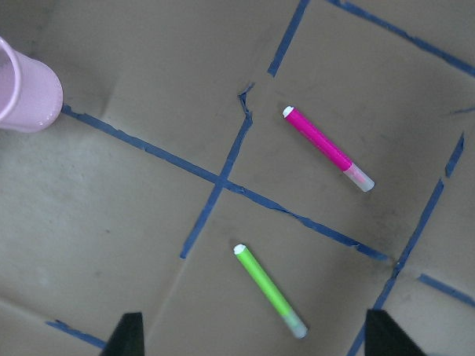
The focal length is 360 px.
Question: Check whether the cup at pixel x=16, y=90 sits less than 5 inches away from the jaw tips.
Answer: no

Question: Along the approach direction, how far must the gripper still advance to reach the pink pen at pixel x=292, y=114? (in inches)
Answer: The pink pen at pixel x=292, y=114 is 10.3 inches ahead.

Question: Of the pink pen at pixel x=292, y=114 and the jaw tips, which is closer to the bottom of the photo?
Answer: The jaw tips are closer to the bottom edge than the pink pen at pixel x=292, y=114.

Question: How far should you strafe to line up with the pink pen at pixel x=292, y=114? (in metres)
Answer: Something like 0.063 metres to the right.

